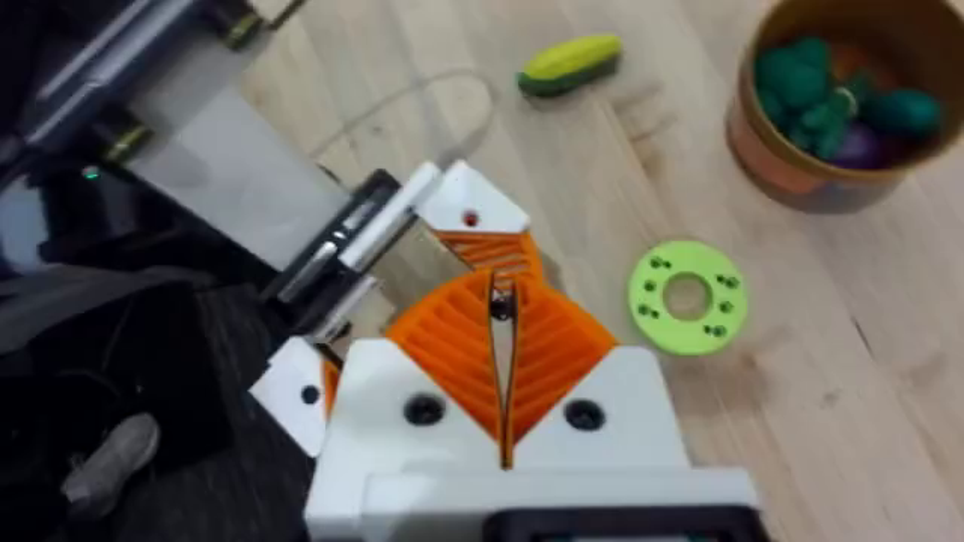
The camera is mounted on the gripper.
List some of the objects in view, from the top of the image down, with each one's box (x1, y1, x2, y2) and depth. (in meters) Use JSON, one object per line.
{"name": "brown bowl", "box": [728, 0, 964, 211], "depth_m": 0.368}
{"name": "yellow and green toy vegetable", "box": [517, 35, 622, 98], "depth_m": 0.441}
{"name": "green toy vegetable", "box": [755, 47, 830, 110], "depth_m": 0.380}
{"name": "green toy vegetable", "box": [862, 89, 943, 139], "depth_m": 0.368}
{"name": "purple toy vegetable", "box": [831, 122, 884, 169], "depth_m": 0.385}
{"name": "lime green plastic ring", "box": [628, 241, 749, 355], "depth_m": 0.419}

